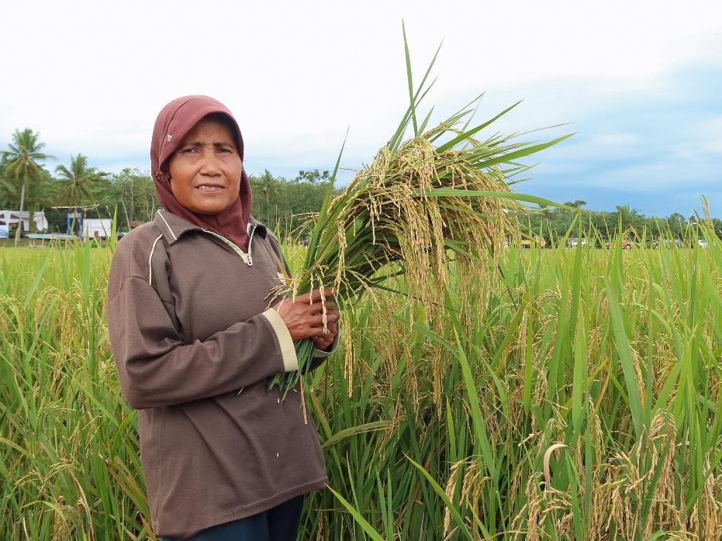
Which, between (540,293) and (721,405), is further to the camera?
(540,293)

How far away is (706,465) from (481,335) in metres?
0.78

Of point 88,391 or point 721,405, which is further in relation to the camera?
point 88,391

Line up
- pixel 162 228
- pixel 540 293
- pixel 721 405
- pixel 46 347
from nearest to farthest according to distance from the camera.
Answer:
pixel 721 405, pixel 162 228, pixel 540 293, pixel 46 347

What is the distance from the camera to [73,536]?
2530 millimetres

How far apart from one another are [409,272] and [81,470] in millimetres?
1857

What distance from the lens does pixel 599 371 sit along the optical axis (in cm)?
193

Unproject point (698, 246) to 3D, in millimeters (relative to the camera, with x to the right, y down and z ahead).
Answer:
(1973, -138, 3172)

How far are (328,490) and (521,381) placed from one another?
89cm

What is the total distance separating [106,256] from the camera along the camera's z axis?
4.20m

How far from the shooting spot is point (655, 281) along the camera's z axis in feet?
8.84

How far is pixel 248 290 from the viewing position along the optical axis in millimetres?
1831

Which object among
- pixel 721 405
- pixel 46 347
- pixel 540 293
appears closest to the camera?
pixel 721 405

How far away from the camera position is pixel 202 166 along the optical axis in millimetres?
1819

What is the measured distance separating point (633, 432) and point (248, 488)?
1.26 meters

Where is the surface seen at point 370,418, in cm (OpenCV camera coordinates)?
(4, 62, 233)

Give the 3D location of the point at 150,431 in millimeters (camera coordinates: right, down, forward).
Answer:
(-638, 491, 1759)

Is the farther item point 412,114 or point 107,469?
point 107,469

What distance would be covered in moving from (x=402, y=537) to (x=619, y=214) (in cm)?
193

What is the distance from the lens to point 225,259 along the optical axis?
184 centimetres

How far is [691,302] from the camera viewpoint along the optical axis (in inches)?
76.4

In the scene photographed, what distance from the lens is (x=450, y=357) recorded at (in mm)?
2032

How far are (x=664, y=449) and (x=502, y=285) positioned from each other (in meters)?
1.22
